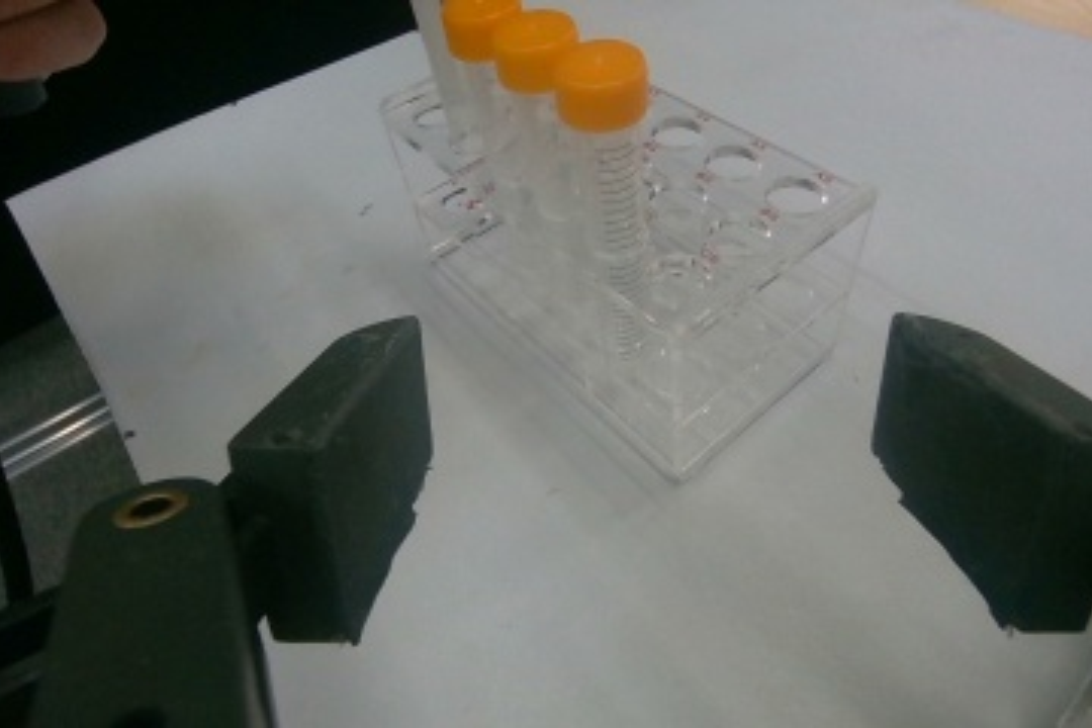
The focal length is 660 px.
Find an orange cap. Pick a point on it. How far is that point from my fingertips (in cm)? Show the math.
Where the fingertips would meet: pixel (658, 402), depth ≈ 11.2 cm
Orange cap: pixel (532, 37), depth ≈ 15.3 cm
Ahead = object depth - fingertip depth = 15.3 - 11.2 = 4.1 cm
Right of the fingertips ≈ -2.6 cm
Down from the fingertips ≈ -8.2 cm
Distance = sqrt(ahead^2 + right^2 + down^2) = sqrt(4.1^2 + (-2.6)^2 + (-8.2)^2) = 9.5 cm
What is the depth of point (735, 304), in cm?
16.7
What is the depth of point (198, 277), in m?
0.296
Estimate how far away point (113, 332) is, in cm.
27.7
